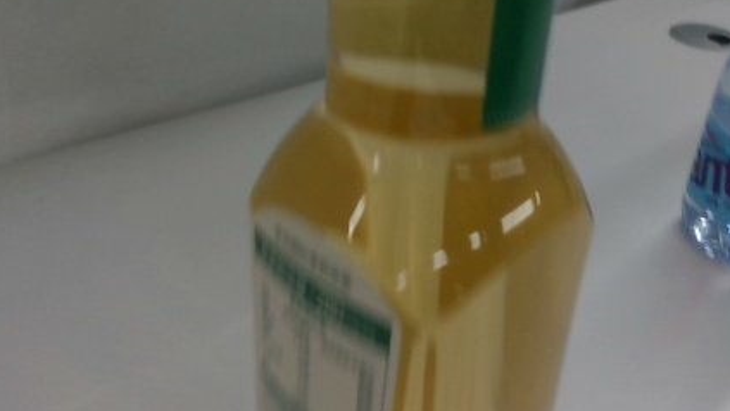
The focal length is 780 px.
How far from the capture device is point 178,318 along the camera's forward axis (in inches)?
11.18

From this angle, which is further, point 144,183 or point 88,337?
point 144,183

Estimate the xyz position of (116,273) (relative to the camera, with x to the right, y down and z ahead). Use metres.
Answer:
(-0.094, 0.026, 0.305)

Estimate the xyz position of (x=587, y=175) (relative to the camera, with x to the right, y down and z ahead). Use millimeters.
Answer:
(105, -14, 363)

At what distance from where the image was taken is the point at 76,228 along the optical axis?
328 millimetres

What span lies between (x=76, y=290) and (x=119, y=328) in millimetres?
29

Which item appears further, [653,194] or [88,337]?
[653,194]

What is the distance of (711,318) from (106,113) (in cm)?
29.6

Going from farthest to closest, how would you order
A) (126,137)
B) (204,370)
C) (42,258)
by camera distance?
(126,137), (42,258), (204,370)

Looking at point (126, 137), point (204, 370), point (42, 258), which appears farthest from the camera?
point (126, 137)

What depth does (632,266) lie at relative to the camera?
0.31m

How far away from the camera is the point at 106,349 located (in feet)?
0.90

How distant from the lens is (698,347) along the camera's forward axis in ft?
0.91

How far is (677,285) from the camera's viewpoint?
303 millimetres

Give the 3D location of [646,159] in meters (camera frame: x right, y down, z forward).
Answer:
(0.137, -0.022, 0.374)

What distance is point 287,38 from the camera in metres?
0.44

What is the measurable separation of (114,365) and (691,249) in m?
0.23

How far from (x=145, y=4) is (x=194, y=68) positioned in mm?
46

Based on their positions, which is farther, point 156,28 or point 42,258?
point 156,28

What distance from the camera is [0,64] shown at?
1.154 feet

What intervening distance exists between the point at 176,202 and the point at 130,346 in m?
0.08

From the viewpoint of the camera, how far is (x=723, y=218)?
1.066 ft

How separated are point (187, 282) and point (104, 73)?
0.463 ft
